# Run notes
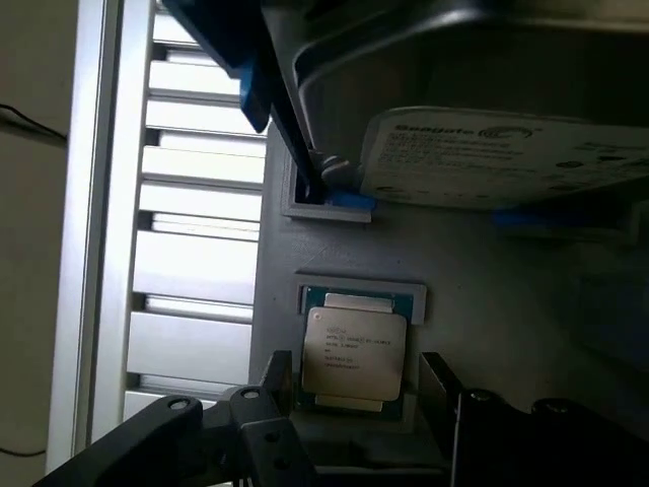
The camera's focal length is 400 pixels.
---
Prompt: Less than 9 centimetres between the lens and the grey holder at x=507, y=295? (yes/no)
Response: no

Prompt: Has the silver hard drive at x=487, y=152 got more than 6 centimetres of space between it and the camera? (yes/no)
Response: yes

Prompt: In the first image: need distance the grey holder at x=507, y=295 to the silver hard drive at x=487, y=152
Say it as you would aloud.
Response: twelve centimetres

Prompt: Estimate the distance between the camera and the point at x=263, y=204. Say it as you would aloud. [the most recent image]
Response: eighteen centimetres

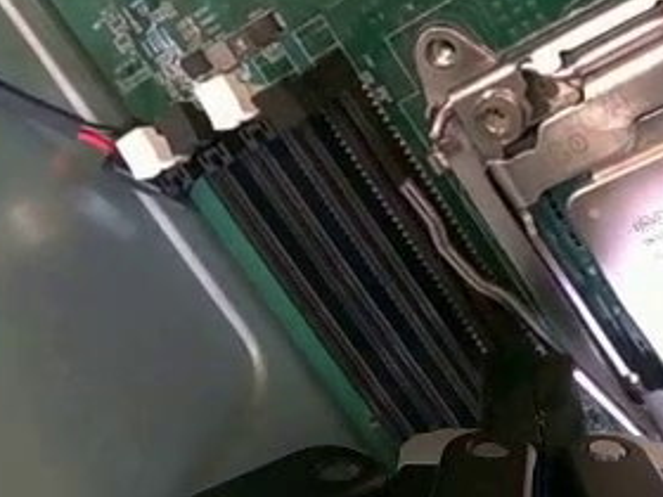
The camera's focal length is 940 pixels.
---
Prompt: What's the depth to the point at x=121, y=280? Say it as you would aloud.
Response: seventeen centimetres

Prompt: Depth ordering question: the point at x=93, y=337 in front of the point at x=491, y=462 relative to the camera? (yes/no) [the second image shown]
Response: no

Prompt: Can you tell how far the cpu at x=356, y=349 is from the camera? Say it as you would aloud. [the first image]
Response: sixteen centimetres

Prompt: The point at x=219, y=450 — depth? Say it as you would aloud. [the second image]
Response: eighteen centimetres

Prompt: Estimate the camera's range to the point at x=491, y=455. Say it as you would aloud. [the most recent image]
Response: eleven centimetres

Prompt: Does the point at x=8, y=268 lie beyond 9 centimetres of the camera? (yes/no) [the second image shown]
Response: yes

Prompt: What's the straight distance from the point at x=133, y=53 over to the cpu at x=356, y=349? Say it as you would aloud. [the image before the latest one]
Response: seventeen centimetres

